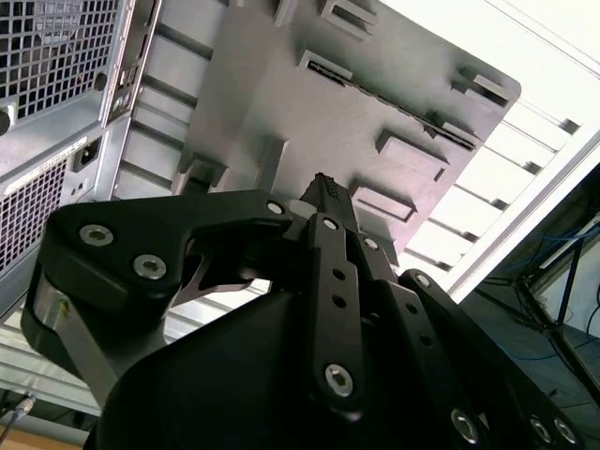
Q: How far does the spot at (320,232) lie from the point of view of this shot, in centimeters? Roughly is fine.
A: 12 cm
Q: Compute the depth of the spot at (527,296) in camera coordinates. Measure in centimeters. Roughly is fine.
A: 121 cm
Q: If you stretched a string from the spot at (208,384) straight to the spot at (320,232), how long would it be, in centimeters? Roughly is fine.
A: 6 cm
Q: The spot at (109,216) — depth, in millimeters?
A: 83 mm
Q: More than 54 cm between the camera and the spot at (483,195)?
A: no
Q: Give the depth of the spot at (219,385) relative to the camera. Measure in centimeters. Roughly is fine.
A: 6 cm
